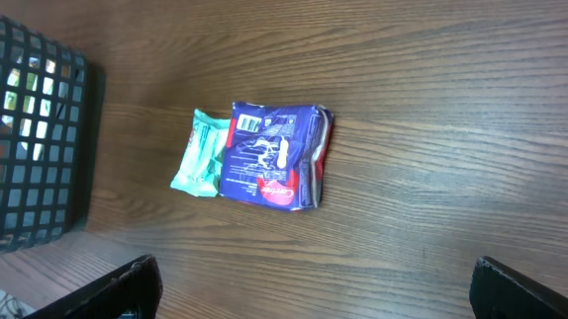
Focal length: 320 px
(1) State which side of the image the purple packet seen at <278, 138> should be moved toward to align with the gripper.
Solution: Right
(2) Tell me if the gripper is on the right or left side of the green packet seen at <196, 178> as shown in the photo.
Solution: Right
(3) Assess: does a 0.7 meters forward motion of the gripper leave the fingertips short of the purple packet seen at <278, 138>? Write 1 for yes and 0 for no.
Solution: 0
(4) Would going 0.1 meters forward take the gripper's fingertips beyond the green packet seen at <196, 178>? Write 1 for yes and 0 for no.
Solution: 0
